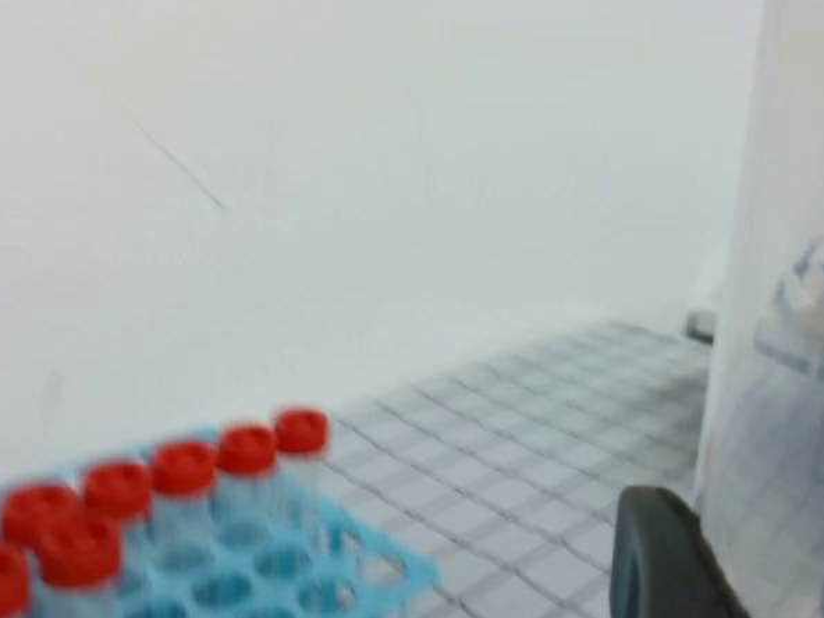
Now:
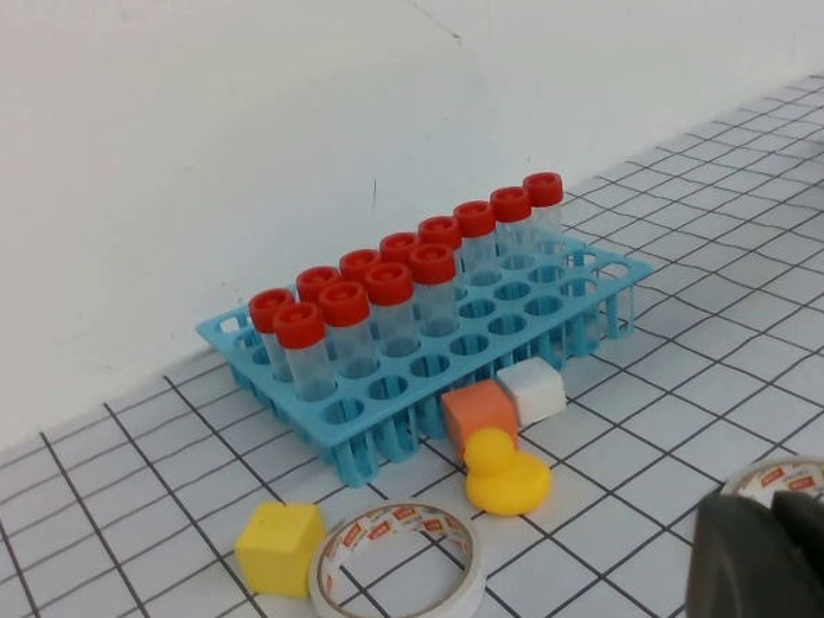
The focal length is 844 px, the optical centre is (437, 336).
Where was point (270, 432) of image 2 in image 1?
out of view
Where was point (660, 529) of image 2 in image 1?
out of view
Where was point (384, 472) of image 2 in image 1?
out of view
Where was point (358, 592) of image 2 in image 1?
out of view
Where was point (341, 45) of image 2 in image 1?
[39, 174]
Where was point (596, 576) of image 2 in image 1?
out of view
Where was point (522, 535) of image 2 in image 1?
out of view
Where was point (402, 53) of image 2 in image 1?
[137, 206]
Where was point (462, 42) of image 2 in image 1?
[229, 211]
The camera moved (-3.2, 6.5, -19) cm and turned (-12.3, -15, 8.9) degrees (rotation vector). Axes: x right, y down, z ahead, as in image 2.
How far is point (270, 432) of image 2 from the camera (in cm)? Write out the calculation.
Match in image 1: out of view, so can't triangulate
Estimated depth ≈ 57.8 cm
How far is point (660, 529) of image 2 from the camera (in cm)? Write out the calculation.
Match in image 1: out of view, so can't triangulate
Estimated depth ≈ 45.3 cm
